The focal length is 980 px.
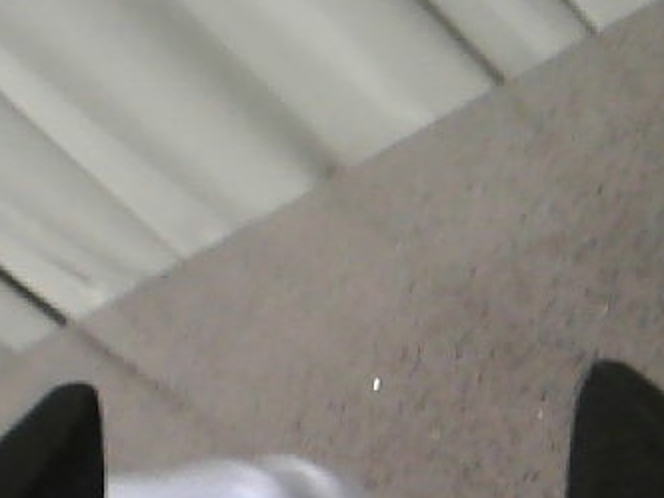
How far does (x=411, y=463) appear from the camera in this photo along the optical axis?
1.493 feet

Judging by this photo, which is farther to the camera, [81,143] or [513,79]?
[81,143]

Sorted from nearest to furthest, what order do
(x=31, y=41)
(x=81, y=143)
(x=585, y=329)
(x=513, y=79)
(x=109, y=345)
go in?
(x=585, y=329)
(x=513, y=79)
(x=31, y=41)
(x=81, y=143)
(x=109, y=345)

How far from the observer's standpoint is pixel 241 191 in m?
0.795

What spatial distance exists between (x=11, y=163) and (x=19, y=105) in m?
0.070

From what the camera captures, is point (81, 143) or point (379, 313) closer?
point (379, 313)

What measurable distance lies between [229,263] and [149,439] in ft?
0.546

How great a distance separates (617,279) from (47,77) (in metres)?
0.492

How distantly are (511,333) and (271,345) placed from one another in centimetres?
22.1

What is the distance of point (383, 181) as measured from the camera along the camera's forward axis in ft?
2.224

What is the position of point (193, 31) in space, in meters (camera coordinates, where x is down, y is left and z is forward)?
(-0.162, 0.104, 0.720)

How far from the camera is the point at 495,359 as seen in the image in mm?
458

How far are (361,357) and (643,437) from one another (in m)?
0.456

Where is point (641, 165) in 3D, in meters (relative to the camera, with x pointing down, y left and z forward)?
(-0.040, -0.149, 0.469)

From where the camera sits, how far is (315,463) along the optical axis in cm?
51.5

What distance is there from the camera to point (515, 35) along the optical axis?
60.9 cm

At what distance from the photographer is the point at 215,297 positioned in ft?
2.542

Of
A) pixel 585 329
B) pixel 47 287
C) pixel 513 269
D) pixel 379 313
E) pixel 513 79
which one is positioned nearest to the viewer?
pixel 585 329

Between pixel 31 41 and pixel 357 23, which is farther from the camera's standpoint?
pixel 31 41

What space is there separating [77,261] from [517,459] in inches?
24.42

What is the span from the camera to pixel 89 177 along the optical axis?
856 millimetres

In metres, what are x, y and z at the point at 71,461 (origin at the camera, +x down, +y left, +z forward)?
(0.021, 0.026, 0.100)

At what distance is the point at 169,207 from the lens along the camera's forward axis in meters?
0.834
